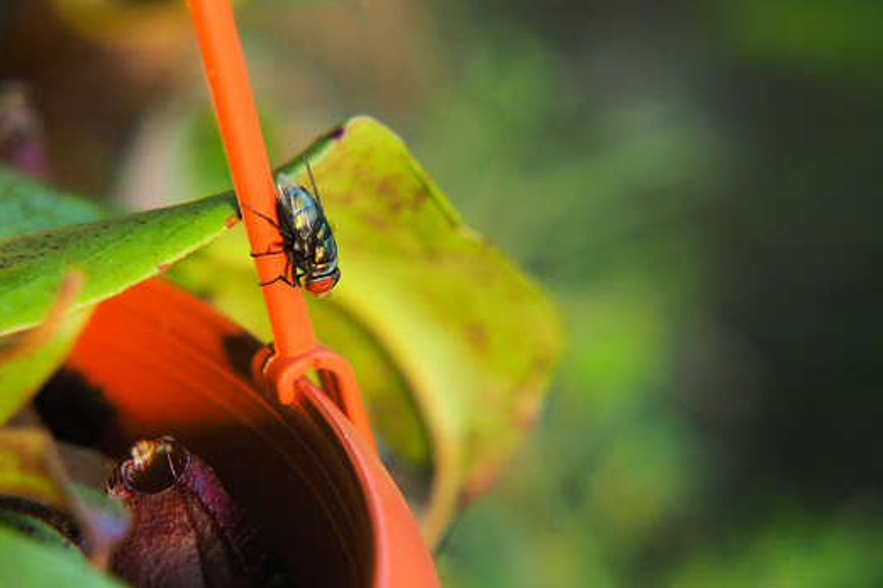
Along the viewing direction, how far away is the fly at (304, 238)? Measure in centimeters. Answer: 9.5 centimetres.
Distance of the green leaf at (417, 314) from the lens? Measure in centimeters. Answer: 11.0 centimetres.
